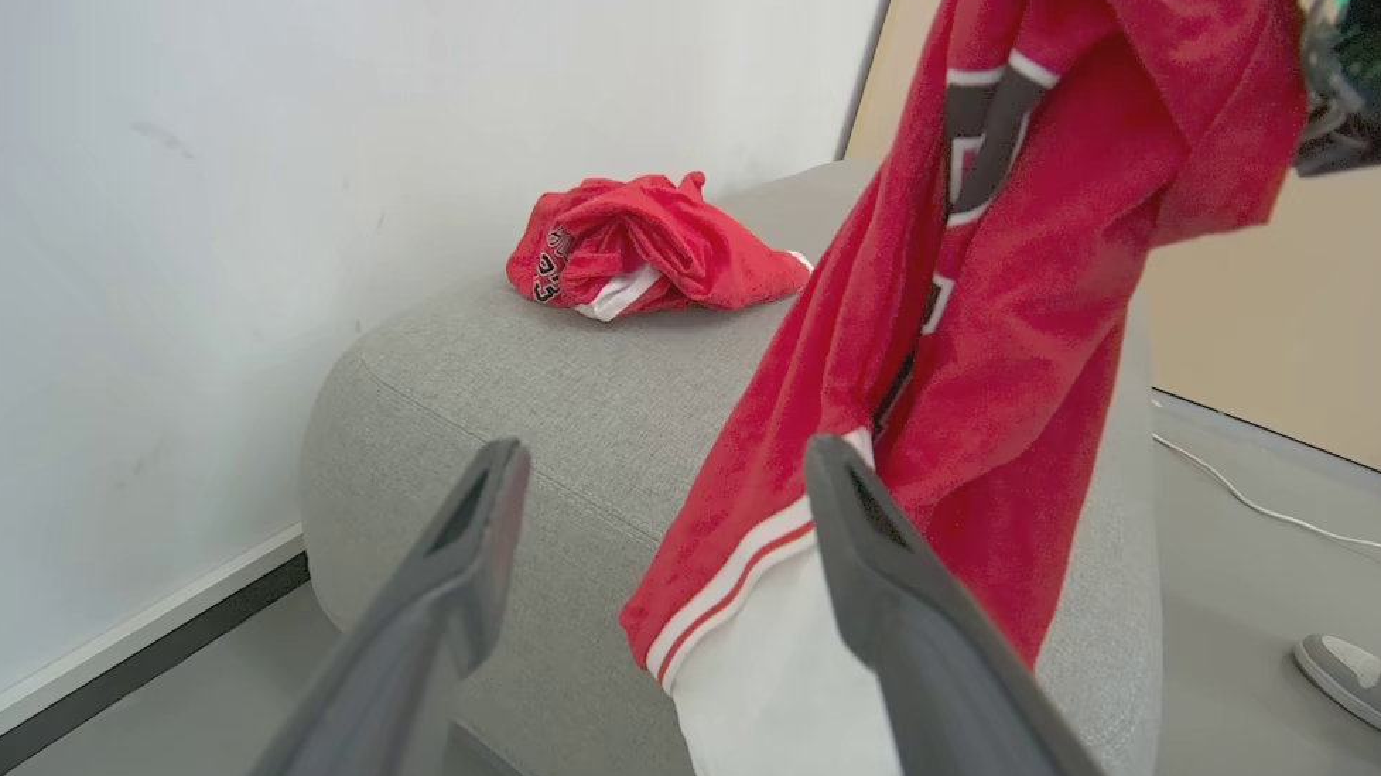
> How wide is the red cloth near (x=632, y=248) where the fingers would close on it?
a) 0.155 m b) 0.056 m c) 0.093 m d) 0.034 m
c
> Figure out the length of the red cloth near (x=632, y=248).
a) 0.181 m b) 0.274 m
a
